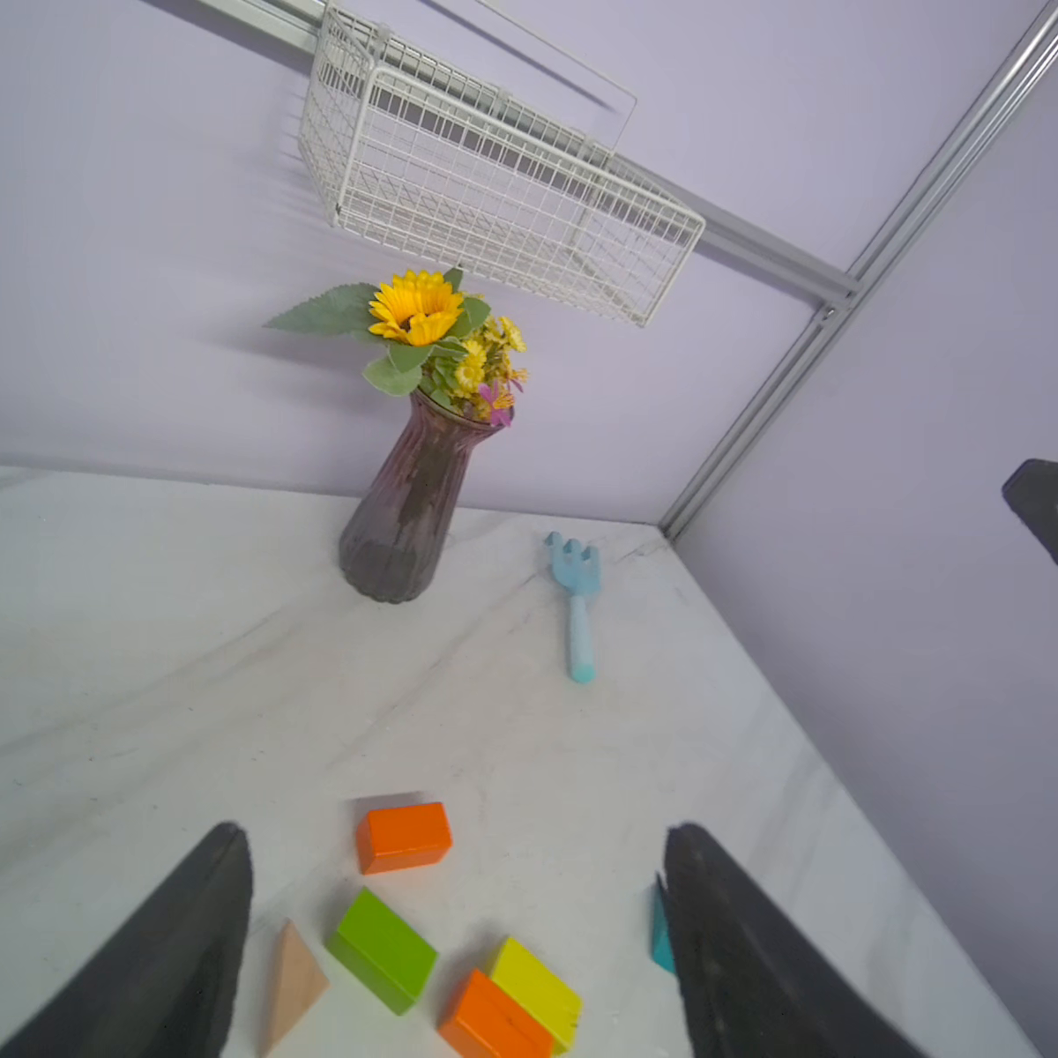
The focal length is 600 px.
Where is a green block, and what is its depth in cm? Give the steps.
Position in the image: (375, 942)
Endpoints: (344, 916), (423, 989)
Apparent size = √((423 - 344)² + (989 - 916)²) = 108 px
True size ≈ 6.0 cm
Depth = focal length · true size / apparent size = 600 · 6.0 / 108 = 33.3 cm
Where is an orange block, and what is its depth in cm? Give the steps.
Position in the image: (404, 835)
Endpoints: (356, 845), (448, 829)
Apparent size = √((448 - 356)² + (845 - 829)²) = 93 px
True size ≈ 6.5 cm
Depth = focal length · true size / apparent size = 600 · 6.5 / 93 = 41.9 cm
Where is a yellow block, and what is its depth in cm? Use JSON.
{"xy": [521, 975], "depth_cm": 37.6}
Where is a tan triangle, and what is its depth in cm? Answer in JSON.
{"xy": [298, 979], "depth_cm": 32.8}
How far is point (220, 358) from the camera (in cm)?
55.9
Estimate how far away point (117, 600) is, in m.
0.473
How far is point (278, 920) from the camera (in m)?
0.368
